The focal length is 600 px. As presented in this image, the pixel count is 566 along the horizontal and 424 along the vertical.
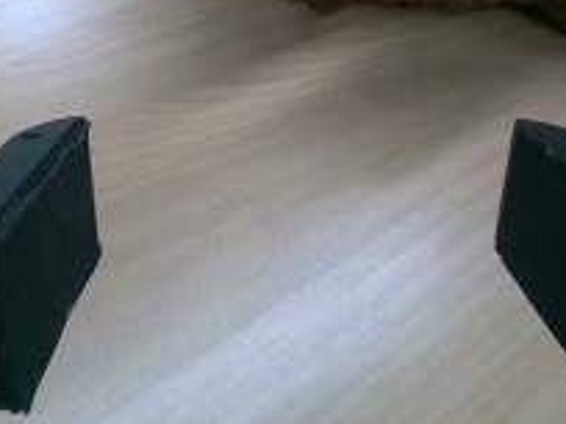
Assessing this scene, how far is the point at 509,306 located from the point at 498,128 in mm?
92

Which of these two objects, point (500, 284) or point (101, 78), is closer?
point (500, 284)

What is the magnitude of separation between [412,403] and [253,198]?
0.09 metres

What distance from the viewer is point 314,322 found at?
0.21m

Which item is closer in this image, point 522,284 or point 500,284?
point 522,284

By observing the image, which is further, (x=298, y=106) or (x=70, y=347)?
(x=298, y=106)

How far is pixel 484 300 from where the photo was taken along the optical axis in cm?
22.5

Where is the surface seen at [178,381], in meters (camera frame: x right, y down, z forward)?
(-0.033, 0.053, 0.192)

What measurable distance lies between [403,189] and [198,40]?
12.3cm

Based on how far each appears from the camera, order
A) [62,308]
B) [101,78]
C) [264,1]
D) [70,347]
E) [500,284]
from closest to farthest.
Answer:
[62,308] → [70,347] → [500,284] → [101,78] → [264,1]

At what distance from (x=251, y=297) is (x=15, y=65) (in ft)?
0.50

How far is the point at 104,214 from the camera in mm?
223

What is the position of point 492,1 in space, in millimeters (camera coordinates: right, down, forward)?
(114, -115, 323)

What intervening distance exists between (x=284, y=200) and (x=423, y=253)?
57 mm

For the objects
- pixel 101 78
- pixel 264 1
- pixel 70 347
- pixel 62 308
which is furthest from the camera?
pixel 264 1

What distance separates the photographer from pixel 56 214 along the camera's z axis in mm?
87

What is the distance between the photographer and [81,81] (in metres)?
0.26

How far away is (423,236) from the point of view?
23.8 centimetres

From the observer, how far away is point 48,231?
8.5cm

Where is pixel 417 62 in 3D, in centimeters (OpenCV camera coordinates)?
(6.7, -7.6, 30.0)

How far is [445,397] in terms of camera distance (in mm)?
202

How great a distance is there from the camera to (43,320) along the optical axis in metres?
0.08

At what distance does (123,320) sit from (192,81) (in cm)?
11.9
